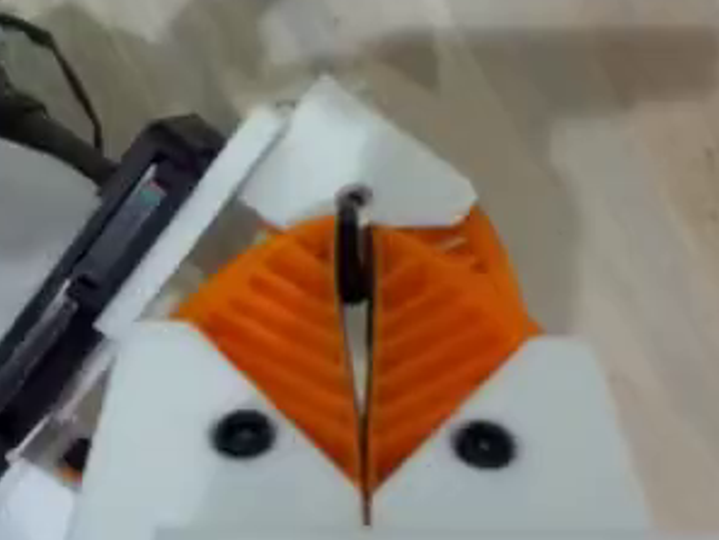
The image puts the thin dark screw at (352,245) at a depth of 18.3 cm.
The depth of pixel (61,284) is 22.0 cm.
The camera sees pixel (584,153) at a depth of 39.7 cm.
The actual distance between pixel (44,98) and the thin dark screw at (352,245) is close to 28.0 cm.
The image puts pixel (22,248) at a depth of 21.0 cm.
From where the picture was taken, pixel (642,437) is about 42.8 cm away.
